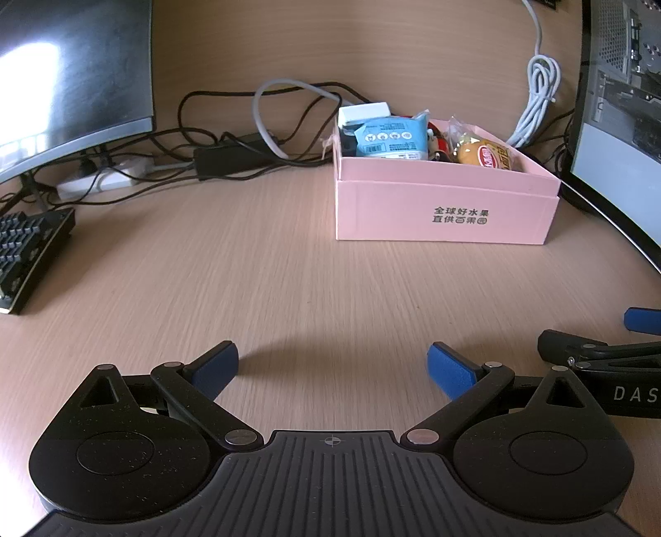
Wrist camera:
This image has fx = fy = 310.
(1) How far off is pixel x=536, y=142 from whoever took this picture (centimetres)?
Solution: approx. 37.2cm
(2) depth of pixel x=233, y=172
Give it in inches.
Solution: approx. 14.6in
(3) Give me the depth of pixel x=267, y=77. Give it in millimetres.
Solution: approx. 353mm
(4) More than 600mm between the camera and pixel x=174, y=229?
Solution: nope
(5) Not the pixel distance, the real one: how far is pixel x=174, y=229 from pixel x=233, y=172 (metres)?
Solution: approx. 0.138m
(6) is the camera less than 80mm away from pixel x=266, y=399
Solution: nope
